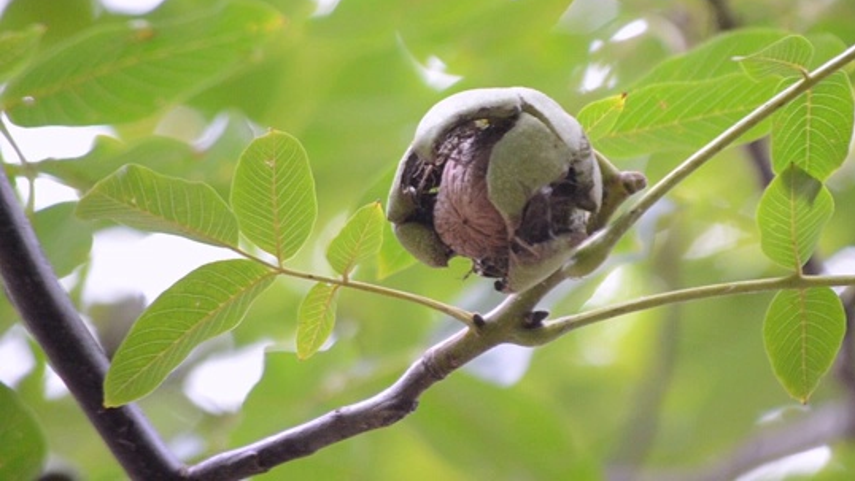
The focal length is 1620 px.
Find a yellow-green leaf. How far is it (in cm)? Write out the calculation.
Position in the image: (181, 324)
Opposite edges: (104, 400), (255, 262)
Apparent span = sqrt((255 - 104)^2 + (400 - 262)^2) = 205 px
Actual span: about 4.5 cm
Distance from the camera = focal length * actual span / apparent span = 1620 * 4.5 / 205 = 35.6 cm
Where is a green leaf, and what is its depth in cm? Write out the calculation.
Position in the image: (680, 115)
Opposite edges: (598, 143), (771, 86)
Apparent span = sqrt((771 - 598)^2 + (143 - 86)^2) = 182 px
Actual span: about 4.3 cm
Distance from the camera = focal length * actual span / apparent span = 1620 * 4.3 / 182 = 38.3 cm
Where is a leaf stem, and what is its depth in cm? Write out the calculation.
Position in the image: (364, 286)
Opposite edges: (231, 248), (472, 318)
Apparent span = sqrt((472 - 231)^2 + (318 - 248)^2) = 251 px
Actual span: about 5.3 cm
Distance from the camera = focal length * actual span / apparent span = 1620 * 5.3 / 251 = 34.2 cm
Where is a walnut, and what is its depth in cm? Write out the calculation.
Position in the image: (502, 186)
Opposite edges: (391, 189), (642, 180)
Apparent span = sqrt((642 - 391)^2 + (189 - 180)^2) = 251 px
Actual span: about 5.1 cm
Distance from the camera = focal length * actual span / apparent span = 1620 * 5.1 / 251 = 32.9 cm
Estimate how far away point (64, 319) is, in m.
0.364
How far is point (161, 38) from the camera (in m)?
0.436
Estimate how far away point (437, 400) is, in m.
0.515
